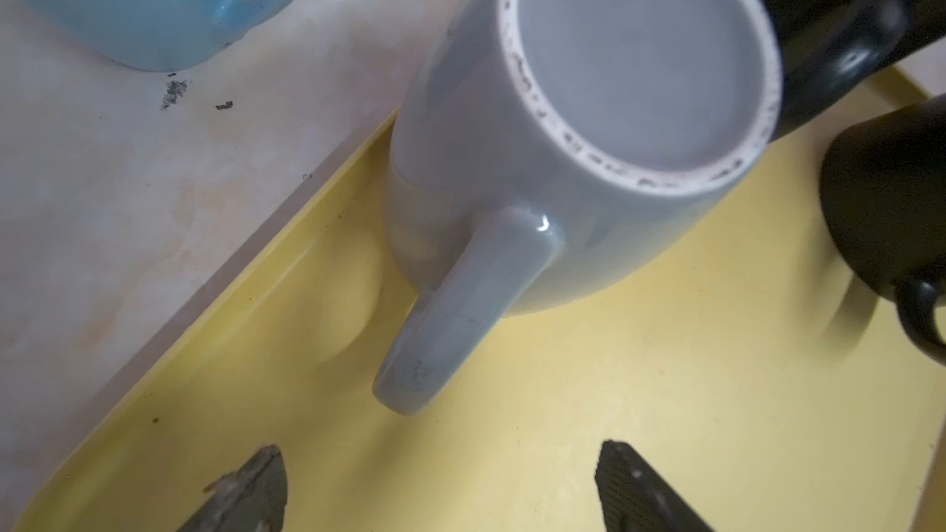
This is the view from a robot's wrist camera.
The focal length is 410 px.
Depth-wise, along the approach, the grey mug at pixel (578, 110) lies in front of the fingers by 0.6cm.
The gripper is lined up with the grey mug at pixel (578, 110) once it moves 2.2cm to the right and 7.5cm up.
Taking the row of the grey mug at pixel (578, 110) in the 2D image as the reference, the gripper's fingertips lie below it.
